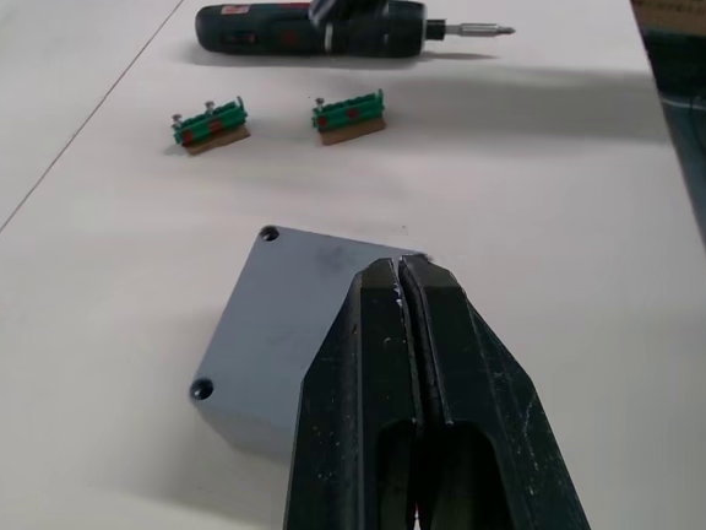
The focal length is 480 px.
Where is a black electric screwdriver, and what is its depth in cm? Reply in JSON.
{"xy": [244, 30], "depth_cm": 35.5}
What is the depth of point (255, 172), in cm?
30.3
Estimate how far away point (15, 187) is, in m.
0.305
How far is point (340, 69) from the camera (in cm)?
36.2
